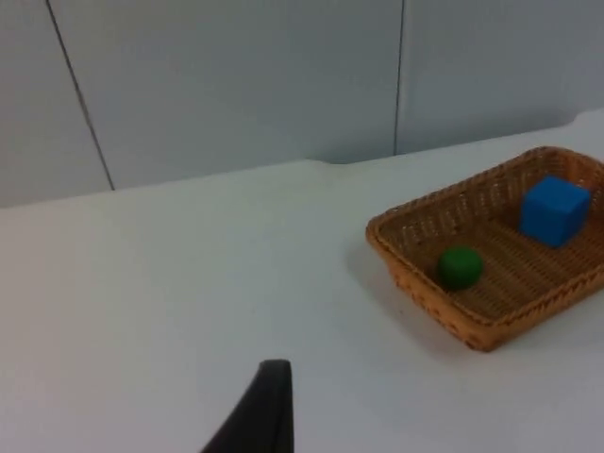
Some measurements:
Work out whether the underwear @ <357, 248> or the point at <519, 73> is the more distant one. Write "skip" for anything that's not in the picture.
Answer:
skip
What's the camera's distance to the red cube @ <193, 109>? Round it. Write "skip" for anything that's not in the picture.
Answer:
skip
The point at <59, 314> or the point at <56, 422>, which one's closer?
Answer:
The point at <56, 422>.
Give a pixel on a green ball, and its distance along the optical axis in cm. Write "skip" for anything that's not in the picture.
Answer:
<459, 265>, 57 centimeters
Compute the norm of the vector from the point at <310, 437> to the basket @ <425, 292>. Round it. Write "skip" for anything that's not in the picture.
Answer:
16 centimeters.
